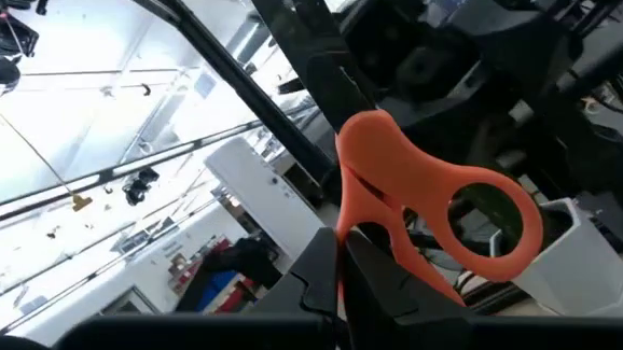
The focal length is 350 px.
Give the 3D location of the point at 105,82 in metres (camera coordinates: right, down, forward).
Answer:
(-1.826, -0.818, 3.067)

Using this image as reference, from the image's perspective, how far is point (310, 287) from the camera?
2.68 inches

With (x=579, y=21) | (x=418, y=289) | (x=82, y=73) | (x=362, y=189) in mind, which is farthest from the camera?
(x=82, y=73)

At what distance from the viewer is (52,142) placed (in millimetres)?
2950

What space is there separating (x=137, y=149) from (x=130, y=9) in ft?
5.558

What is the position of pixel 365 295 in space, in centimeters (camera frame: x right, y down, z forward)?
(1.1, 2.5, 7.2)

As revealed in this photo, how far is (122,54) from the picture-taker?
304.7 centimetres

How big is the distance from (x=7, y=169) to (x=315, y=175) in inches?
126.50

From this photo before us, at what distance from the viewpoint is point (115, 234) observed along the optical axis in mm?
4682

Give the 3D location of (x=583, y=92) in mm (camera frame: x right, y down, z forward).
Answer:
(735, -224, 955)

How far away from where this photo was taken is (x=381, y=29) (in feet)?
0.704

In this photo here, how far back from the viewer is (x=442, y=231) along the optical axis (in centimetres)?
9.9

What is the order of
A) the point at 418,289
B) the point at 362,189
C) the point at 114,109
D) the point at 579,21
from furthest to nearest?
the point at 114,109 > the point at 579,21 > the point at 362,189 > the point at 418,289

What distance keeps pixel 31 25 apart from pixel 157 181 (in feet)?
8.870

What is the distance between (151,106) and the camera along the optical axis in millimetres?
3835

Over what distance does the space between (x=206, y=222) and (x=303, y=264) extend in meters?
5.254

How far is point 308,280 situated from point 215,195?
5321 millimetres

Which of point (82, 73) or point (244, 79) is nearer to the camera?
point (244, 79)

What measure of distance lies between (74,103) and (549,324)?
3.558 metres

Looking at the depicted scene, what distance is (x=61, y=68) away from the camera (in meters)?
2.618

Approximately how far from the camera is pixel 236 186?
444.0cm

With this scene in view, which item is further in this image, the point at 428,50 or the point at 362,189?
the point at 428,50

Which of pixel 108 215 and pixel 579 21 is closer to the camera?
pixel 579 21
